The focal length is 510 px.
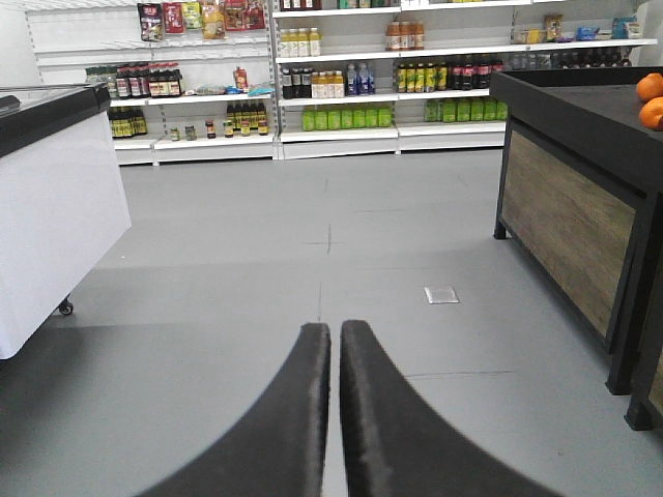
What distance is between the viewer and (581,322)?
5.282ft

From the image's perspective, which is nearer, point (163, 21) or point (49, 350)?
point (49, 350)

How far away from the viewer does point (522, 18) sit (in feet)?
12.894

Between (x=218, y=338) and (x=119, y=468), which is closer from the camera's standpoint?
(x=119, y=468)

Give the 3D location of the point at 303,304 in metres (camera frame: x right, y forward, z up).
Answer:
(-0.103, 1.970, -0.276)

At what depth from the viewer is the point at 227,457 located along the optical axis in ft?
0.218

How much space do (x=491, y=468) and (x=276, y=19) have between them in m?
4.146

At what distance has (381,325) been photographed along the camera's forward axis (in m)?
1.819

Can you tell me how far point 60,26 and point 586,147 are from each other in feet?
13.125

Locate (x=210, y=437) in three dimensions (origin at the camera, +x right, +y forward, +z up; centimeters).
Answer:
(-31.6, 137.4, -54.3)

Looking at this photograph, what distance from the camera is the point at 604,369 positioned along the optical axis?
1.539 metres

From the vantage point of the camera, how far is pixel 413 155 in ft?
12.727

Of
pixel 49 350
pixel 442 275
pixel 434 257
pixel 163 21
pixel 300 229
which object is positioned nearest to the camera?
pixel 49 350

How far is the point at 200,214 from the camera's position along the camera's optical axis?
2.928m

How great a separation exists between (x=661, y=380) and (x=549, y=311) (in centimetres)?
63.0

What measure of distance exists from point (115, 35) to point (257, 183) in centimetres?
176.3

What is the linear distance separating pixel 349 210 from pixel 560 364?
1.540m

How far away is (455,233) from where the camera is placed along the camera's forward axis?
2.523 m

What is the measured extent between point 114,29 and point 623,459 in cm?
417.9

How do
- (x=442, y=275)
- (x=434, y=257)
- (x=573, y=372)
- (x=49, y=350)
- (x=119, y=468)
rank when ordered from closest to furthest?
(x=119, y=468) < (x=573, y=372) < (x=49, y=350) < (x=442, y=275) < (x=434, y=257)

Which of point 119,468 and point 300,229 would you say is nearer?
point 119,468

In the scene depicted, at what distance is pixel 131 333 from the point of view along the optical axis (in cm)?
184.2

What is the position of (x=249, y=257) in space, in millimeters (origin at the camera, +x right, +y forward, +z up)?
(-375, 2386, -112)
